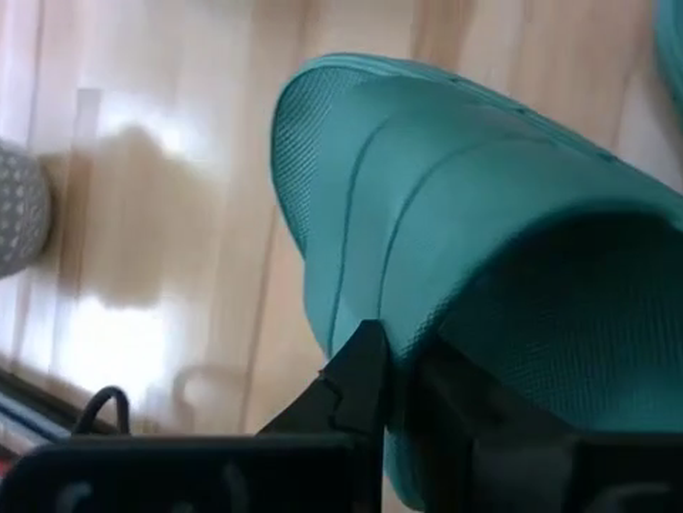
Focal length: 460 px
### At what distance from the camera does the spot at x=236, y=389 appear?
250mm

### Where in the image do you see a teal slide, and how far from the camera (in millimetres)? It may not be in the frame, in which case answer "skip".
x=531, y=285, 122mm

